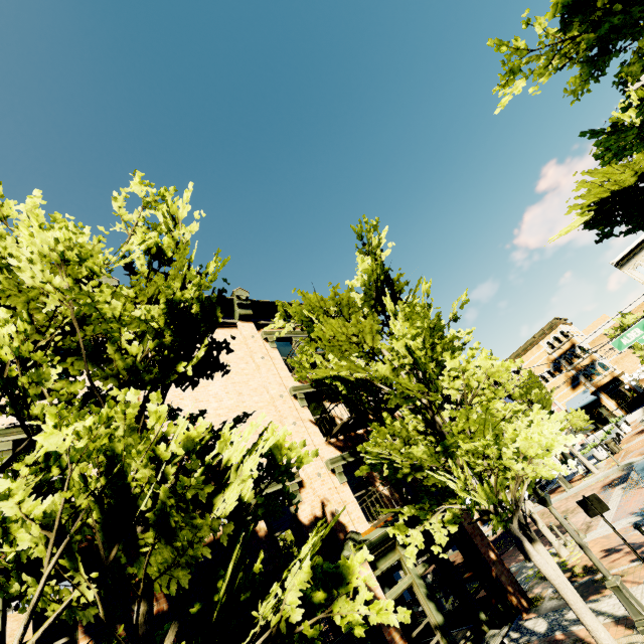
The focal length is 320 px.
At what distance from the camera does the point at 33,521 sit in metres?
2.78

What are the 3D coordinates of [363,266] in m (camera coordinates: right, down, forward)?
(1.32, -1.77, 10.20)

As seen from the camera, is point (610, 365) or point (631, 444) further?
point (610, 365)

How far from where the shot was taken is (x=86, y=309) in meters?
4.10

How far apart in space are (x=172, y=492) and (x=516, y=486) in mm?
7040

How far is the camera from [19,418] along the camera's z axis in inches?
144

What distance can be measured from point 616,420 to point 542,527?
2440cm

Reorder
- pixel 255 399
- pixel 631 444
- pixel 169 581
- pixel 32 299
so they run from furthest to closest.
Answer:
pixel 631 444
pixel 255 399
pixel 169 581
pixel 32 299

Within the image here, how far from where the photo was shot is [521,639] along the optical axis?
8867mm

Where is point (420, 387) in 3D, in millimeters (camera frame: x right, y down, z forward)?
(2069, 1390, 6789)

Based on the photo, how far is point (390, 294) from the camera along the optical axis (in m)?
10.5

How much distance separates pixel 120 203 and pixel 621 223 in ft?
56.7

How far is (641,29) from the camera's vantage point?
558cm

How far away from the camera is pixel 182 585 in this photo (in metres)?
3.06

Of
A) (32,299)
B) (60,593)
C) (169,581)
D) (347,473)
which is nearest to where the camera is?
(60,593)

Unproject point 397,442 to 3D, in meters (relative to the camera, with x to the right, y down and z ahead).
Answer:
(2.10, 3.33, 8.91)

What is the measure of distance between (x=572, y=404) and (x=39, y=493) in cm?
4731

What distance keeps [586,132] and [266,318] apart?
12.3 m

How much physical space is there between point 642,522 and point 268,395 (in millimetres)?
13751

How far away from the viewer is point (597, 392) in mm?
36562

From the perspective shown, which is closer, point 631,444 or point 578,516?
point 578,516

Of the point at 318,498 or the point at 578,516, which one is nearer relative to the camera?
the point at 318,498

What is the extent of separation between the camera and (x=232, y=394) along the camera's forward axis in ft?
36.5
